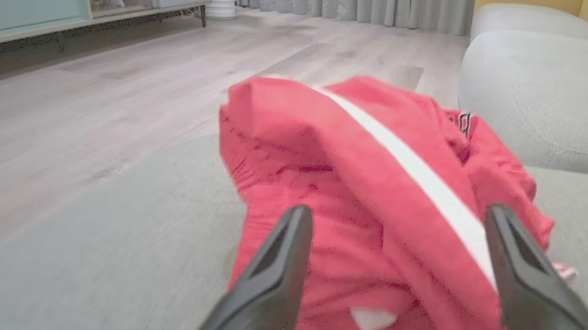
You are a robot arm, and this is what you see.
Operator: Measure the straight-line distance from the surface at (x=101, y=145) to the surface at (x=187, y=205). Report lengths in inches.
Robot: Straight line: 43.7 in.
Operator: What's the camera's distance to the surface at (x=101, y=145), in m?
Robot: 1.360 m, roughly.
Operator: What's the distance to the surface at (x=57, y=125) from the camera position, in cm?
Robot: That's 149.8 cm.
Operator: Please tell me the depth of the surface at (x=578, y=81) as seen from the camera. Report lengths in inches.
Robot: 28.9 in from the camera.
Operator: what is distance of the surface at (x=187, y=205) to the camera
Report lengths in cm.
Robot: Maybe 34.9 cm.
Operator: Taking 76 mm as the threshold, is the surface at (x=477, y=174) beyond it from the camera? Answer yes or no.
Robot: yes
